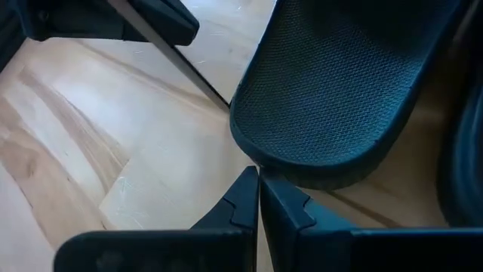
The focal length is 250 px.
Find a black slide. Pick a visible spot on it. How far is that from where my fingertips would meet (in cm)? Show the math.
Where the fingertips would meet: pixel (263, 177), depth: about 10.9 cm
Black slide: pixel (324, 98), depth: about 10.5 cm
Ahead = object depth - fingertip depth = 10.5 - 10.9 = -0.4 cm
Right of the fingertips: about 2.6 cm
Down from the fingertips: about -3.5 cm
Total distance = sqrt(ahead^2 + right^2 + down^2) = sqrt((-0.4)^2 + 2.6^2 + (-3.5)^2) = 4.4 cm
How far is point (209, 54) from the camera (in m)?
0.184
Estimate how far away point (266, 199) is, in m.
0.089
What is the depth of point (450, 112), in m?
0.110
